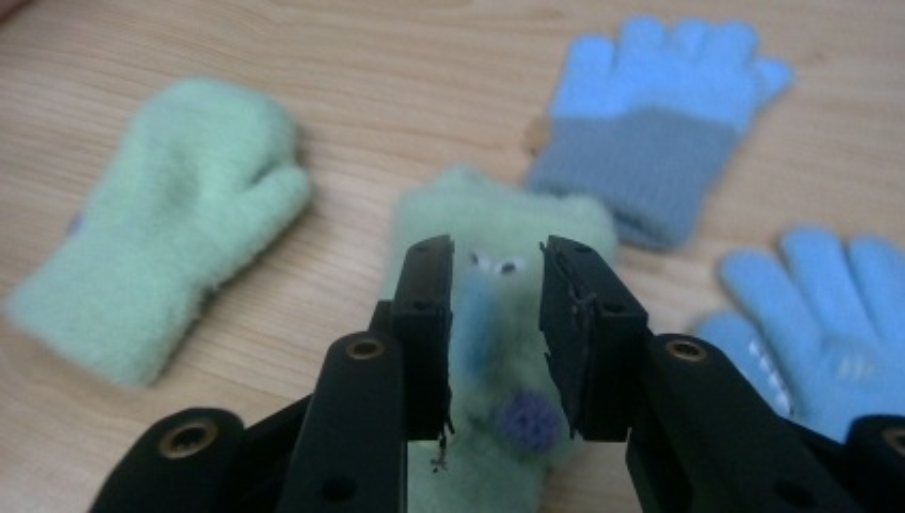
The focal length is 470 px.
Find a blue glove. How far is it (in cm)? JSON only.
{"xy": [816, 345], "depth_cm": 13.3}
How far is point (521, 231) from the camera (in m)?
0.121
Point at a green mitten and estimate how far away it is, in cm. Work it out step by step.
Pixel: (199, 193)
Edge pixels: (81, 361), (262, 97)
Size in pixels = sqrt((262 - 81)^2 + (361 - 97)^2) = 320 px
Physical size ≈ 10.6 cm
Depth = focal length * physical size / size in pixels = 470 * 10.6 / 320 = 15.6 cm
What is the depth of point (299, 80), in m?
0.218
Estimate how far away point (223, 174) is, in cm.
16.3
